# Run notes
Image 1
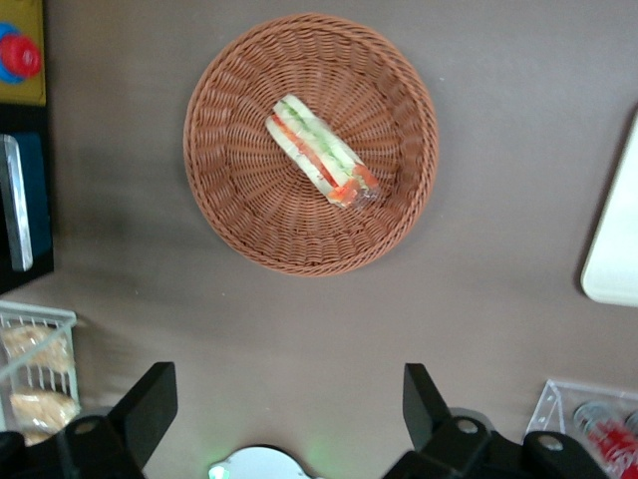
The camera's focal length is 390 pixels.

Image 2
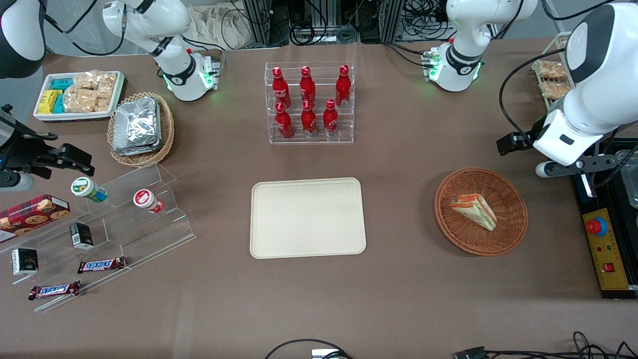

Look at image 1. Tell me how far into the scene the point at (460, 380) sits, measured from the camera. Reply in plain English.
The point at (460, 380) sits about 58.6 cm away.
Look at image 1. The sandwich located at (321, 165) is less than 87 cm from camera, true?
yes
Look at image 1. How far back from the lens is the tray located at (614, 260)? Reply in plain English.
Around 50.0 cm.
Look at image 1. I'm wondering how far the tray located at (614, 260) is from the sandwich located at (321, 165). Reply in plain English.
That's roughly 40.9 cm.
